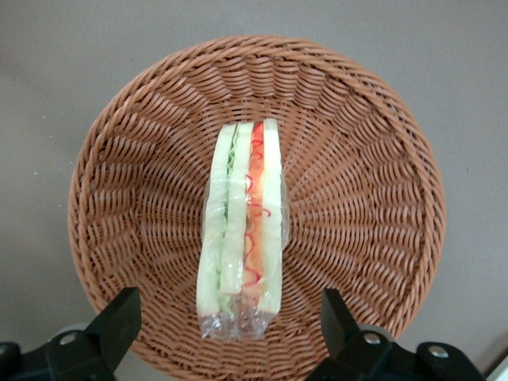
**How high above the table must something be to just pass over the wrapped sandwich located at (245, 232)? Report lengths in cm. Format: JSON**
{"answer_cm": 13.4}

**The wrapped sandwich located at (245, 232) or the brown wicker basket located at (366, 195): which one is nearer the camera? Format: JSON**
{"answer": "wrapped sandwich"}

